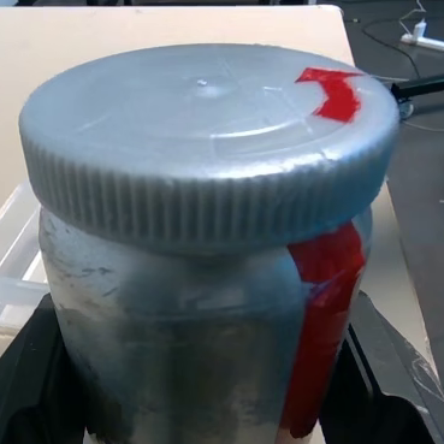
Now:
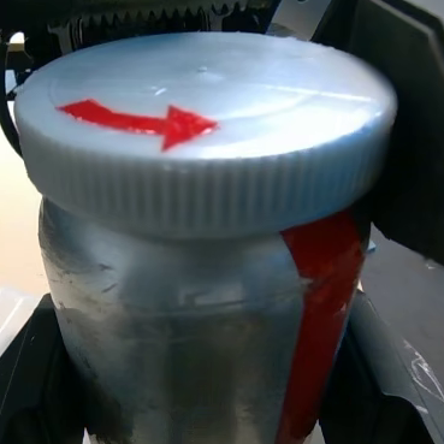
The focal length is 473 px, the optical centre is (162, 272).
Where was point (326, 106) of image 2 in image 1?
moved
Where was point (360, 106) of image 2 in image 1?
moved
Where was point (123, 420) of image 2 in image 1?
on the gripper
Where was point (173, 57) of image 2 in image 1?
moved
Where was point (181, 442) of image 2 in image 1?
on the gripper
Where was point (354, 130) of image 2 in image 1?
moved
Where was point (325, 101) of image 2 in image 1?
moved
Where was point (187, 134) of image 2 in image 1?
moved
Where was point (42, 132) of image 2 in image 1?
moved
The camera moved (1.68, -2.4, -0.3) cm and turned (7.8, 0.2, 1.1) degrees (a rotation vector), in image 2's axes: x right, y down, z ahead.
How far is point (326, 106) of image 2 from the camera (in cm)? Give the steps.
Match in image 1: it moved, so can't triangulate
Depth by eye ≈ 6.3 cm
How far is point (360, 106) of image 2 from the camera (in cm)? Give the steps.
Match in image 1: it moved, so can't triangulate
Depth by eye ≈ 6.3 cm
